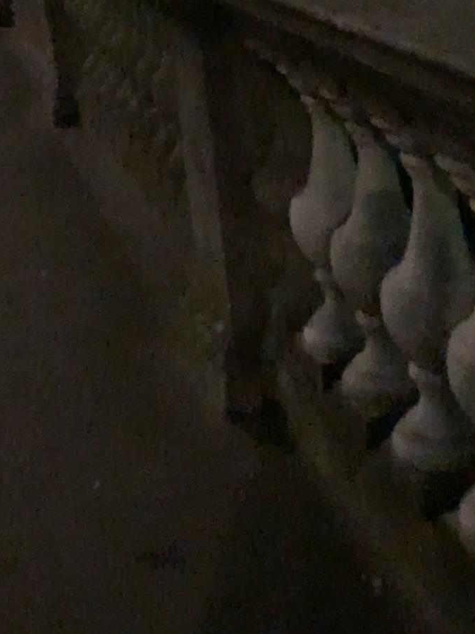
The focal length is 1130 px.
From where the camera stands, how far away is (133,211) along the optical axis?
4.12m

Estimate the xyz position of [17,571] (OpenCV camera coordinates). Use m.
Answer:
(-0.43, 0.50, 2.27)

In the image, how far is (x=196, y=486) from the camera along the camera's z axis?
8.11ft

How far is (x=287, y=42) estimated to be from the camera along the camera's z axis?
2.03 metres

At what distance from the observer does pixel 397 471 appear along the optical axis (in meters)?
2.03

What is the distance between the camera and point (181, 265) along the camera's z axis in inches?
144

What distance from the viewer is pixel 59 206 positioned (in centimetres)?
435

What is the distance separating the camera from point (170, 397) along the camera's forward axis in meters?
2.89

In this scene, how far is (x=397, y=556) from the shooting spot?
79.5 inches

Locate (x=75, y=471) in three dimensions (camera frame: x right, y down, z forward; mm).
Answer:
(-365, 347, 2602)

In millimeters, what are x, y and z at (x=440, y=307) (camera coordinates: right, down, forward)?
(308, -15, 1705)

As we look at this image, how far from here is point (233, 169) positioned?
255 centimetres
